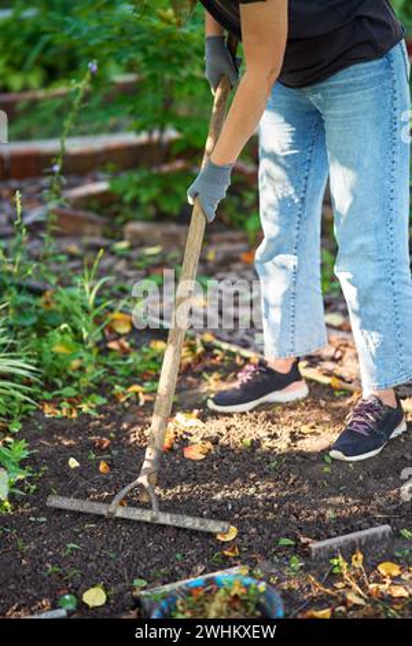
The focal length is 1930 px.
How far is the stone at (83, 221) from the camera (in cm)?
1003.9
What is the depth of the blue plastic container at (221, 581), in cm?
434.0
